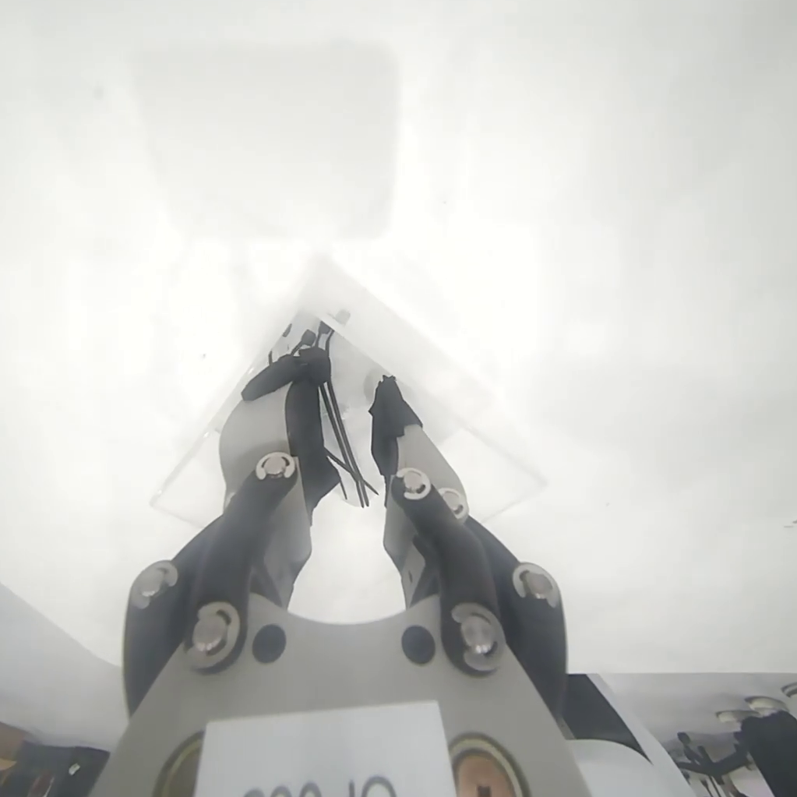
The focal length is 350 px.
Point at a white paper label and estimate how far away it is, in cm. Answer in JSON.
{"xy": [379, 758], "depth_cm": 4.7}
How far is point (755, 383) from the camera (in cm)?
13.7
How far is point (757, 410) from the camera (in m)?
0.14
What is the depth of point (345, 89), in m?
0.09
